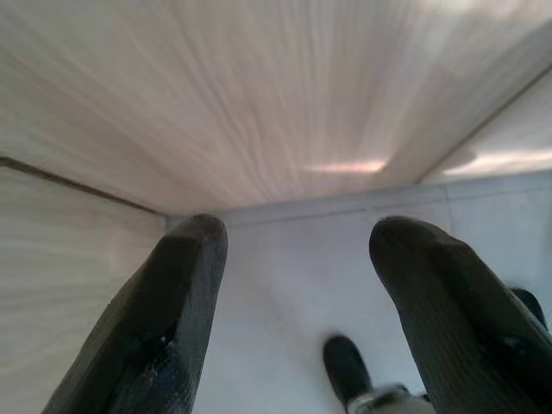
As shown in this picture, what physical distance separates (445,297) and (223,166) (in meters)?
0.364

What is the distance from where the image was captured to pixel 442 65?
0.233m

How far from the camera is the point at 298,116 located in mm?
294

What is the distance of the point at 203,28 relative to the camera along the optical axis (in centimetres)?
17.6

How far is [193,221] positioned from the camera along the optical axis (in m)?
0.091

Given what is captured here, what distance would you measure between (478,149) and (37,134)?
0.484 metres

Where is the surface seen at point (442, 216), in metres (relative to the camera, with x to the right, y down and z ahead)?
(0.316, 0.021, 0.662)

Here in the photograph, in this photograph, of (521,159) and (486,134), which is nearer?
(486,134)

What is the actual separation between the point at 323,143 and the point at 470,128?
155 mm

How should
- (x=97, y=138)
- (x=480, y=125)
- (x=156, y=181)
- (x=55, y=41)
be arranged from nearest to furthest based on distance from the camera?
1. (x=55, y=41)
2. (x=97, y=138)
3. (x=480, y=125)
4. (x=156, y=181)

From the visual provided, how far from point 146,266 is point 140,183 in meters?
0.412

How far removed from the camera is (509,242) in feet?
2.120

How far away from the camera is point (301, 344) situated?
2.123 feet

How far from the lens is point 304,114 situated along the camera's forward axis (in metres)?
0.289

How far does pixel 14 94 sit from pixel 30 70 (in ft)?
0.114

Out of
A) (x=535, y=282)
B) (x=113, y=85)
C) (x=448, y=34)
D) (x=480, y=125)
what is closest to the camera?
(x=448, y=34)

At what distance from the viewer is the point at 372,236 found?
0.344 ft

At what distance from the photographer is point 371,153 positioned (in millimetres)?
424

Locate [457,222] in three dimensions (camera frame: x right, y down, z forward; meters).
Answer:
(0.345, 0.033, 0.659)

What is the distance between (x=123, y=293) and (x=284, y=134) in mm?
281

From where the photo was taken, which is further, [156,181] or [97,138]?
[156,181]

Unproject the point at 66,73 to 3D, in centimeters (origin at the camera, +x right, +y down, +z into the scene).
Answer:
(-12.2, -7.7, 20.3)

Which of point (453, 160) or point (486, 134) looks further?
point (453, 160)
